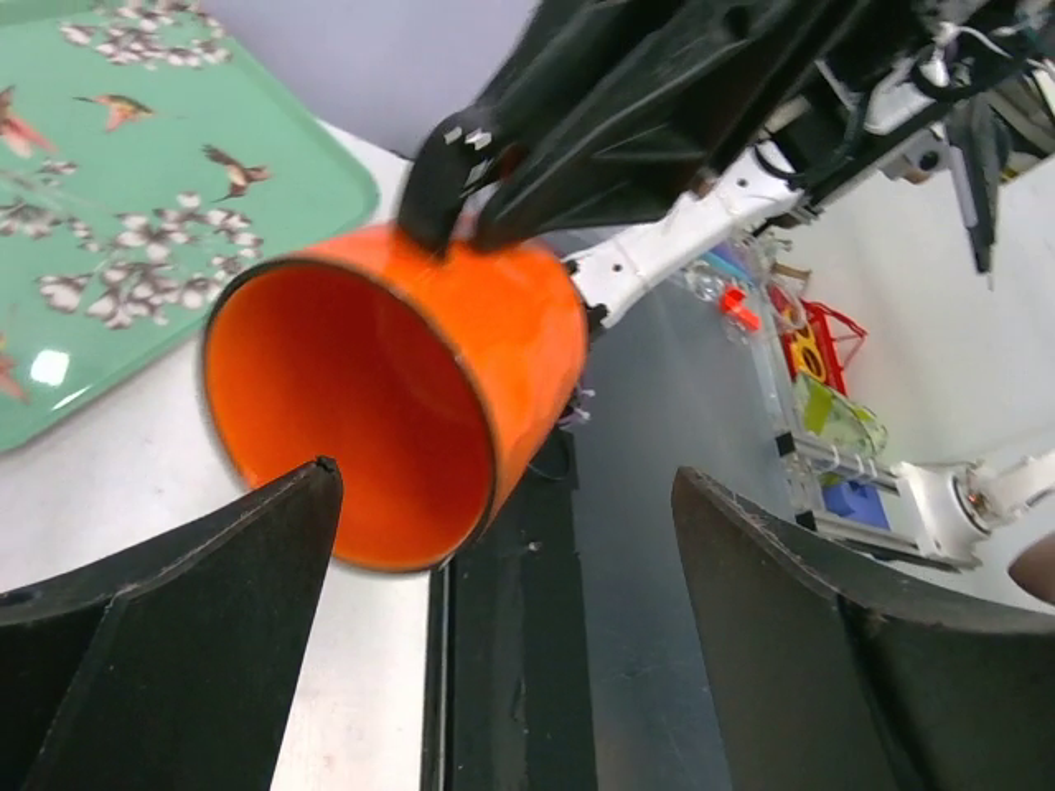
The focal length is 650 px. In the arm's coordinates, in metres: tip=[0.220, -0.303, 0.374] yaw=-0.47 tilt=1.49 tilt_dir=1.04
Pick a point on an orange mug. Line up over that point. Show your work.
Orange mug: at (426, 371)
Going straight down, the gripper lands at: (491, 485)
Error right in the picture ≈ 0.001 m
Error up in the picture ≈ 0.064 m
Picture right, in the arm's axes = (cos(yaw), sin(yaw)) = (cos(-0.47), sin(-0.47)) = (0.892, -0.453)
Picture up, in the arm's axes = (-sin(yaw), cos(yaw)) = (0.453, 0.892)
Move = error right × picture right + error up × picture up = 0.001 × (0.892, -0.453) + 0.064 × (0.453, 0.892) = (0.030, 0.057) m
Goal = tip + move = (0.220, -0.303) + (0.030, 0.057) = (0.250, -0.246) m
Length of the move = √(0.030² + 0.057²) = 0.064 m
Lined up before moving (within 0.02 m)? 0.064 ≥ 0.02, so no
